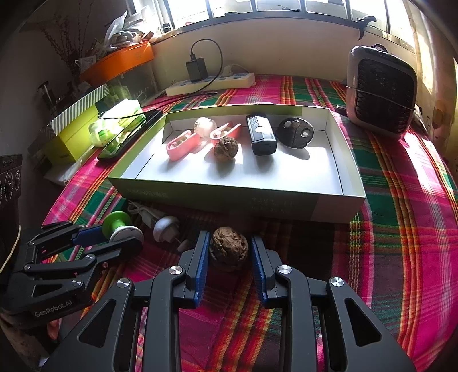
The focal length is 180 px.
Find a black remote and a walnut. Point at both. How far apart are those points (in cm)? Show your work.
Black remote: at (263, 140), depth ≈ 17.5 cm
Walnut: at (228, 245), depth ≈ 10.3 cm
Offset across the image ≈ 9.4 cm
Depth offset = 17.5 − 10.3 = 7.2 cm
Straight-line distance = √(offset across the image² + depth offset²) = √(9.4² + 7.2²) = 11.8 cm
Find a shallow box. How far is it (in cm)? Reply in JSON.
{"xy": [314, 182], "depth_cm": 15.5}
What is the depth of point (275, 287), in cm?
7.1
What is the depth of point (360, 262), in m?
0.100
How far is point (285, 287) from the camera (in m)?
0.070
